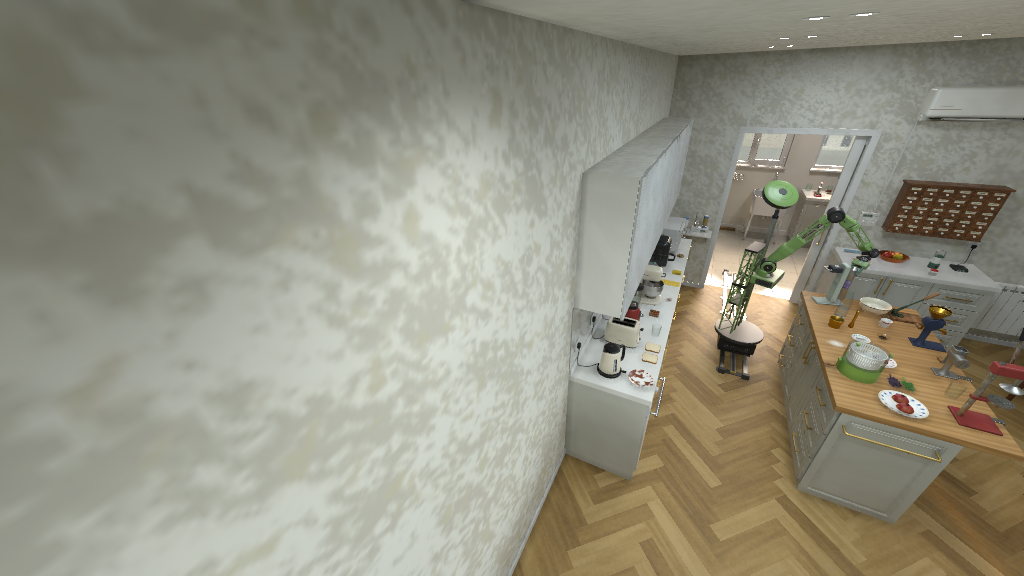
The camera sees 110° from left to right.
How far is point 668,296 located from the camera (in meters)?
3.653

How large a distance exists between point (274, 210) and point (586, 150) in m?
1.737

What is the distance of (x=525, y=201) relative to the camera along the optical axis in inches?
57.34

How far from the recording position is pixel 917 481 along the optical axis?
240.8 cm

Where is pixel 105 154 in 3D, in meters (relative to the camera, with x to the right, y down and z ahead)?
(-0.475, -0.156, 0.426)

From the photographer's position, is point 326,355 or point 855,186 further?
point 855,186

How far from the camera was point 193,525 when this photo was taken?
0.597 meters

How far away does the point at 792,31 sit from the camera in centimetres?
197.5

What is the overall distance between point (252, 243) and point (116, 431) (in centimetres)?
30.3

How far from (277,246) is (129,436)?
0.326 meters

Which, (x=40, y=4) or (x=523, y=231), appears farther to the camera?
(x=523, y=231)

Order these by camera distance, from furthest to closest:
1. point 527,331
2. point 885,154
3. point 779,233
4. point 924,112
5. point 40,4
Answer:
1. point 779,233
2. point 885,154
3. point 924,112
4. point 527,331
5. point 40,4

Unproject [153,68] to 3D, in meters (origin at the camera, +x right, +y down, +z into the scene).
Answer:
(-0.439, -0.269, 0.446)

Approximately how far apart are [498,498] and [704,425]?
2398 mm

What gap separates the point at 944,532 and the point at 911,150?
11.906 feet

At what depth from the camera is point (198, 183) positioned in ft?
1.671

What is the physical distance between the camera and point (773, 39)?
2.475m

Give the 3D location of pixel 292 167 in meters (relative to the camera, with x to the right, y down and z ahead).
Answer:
(-0.373, -0.205, 0.619)

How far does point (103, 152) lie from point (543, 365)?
6.328ft

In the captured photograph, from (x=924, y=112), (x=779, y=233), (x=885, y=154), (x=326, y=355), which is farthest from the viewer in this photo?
(x=779, y=233)

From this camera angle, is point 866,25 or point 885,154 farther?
point 885,154

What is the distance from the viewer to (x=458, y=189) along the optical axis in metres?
1.046

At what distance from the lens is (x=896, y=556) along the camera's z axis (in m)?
2.449
